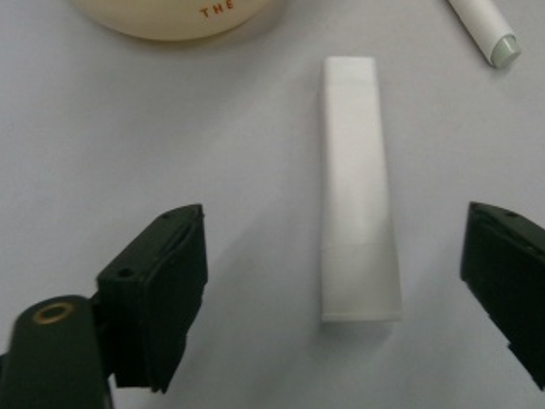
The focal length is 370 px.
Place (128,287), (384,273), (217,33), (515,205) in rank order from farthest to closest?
(217,33)
(515,205)
(384,273)
(128,287)

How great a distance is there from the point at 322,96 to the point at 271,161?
3.0cm

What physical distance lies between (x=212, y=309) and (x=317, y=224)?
0.152 feet

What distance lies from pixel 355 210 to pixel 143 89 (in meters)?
0.096

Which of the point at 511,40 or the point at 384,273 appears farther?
the point at 511,40

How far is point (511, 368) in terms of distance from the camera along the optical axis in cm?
11.8

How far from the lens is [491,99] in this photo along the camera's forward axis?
5.68 inches

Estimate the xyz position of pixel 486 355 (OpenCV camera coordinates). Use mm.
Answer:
(72, 51, 119)

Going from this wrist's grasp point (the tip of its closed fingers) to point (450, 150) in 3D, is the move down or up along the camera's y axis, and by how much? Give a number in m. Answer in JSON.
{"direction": "up", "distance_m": 0.028}

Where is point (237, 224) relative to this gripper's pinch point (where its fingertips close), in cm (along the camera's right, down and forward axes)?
(-2.9, -0.1, 2.0)

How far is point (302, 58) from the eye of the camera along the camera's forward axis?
0.150m

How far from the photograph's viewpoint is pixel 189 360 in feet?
0.398

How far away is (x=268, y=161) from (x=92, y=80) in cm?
7.6

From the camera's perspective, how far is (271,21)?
15.5 centimetres

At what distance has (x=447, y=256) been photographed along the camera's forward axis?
0.128 m

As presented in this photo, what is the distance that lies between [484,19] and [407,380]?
0.140 meters

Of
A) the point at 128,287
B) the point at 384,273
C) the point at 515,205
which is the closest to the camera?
the point at 128,287

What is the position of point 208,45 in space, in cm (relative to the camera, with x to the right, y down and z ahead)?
(-2.6, -6.5, 15.3)

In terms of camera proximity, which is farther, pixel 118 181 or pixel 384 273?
pixel 118 181

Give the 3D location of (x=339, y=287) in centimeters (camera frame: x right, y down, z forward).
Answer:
(1.9, 2.4, 10.6)

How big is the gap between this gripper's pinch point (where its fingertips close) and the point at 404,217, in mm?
37

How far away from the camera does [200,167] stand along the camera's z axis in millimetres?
139

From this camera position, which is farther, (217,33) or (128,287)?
(217,33)

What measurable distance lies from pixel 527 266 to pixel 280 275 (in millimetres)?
76

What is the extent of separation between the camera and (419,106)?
144 mm

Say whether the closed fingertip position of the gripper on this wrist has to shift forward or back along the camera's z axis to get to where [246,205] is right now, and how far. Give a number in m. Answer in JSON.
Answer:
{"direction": "forward", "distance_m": 0.022}

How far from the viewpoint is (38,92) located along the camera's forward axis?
0.148 meters
